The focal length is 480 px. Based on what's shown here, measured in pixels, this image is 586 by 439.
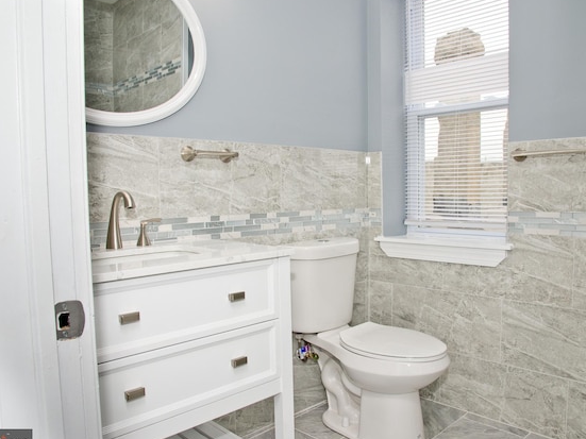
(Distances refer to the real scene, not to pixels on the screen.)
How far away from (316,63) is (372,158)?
0.60m

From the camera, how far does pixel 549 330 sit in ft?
6.70

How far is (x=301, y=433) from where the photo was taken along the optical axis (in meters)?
2.22

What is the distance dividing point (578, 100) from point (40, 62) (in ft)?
6.51

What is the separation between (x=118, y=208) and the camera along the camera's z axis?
1.61m

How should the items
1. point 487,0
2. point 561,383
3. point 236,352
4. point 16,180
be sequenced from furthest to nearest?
1. point 487,0
2. point 561,383
3. point 236,352
4. point 16,180

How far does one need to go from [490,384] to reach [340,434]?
734 millimetres

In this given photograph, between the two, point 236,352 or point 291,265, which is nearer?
point 236,352

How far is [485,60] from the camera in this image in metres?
2.39

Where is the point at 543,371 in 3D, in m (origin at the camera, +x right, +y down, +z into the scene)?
(1.08, 0.66, 2.06)

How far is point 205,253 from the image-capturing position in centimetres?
152

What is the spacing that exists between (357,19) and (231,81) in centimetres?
95

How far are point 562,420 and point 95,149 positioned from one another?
7.04 ft

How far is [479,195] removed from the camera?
246 cm

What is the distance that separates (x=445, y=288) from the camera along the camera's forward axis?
2.35m

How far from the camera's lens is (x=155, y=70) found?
1.79 meters

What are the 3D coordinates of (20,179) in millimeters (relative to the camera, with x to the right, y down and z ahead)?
(-399, -59, 706)

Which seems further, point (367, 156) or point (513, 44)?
point (367, 156)

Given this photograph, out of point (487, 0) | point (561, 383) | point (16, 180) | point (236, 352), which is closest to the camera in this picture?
point (16, 180)

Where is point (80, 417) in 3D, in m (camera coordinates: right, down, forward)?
(-0.35, 0.33, 0.80)

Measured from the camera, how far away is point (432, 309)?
2.40m

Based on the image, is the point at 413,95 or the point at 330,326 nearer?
the point at 330,326

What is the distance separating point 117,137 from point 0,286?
1.06 metres
